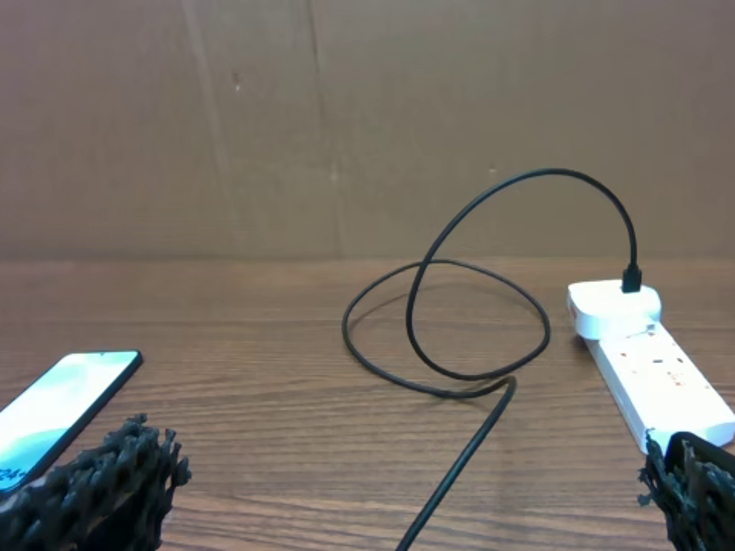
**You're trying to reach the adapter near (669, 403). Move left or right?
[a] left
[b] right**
b

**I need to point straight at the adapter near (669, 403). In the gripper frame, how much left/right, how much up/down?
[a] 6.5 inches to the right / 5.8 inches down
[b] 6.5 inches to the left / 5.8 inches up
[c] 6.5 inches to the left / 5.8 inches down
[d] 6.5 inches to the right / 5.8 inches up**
a

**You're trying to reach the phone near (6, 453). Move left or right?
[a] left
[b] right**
a

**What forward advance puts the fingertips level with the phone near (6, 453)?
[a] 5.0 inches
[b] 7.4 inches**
b

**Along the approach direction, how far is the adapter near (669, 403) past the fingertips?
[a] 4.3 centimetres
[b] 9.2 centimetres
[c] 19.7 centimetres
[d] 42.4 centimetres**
c

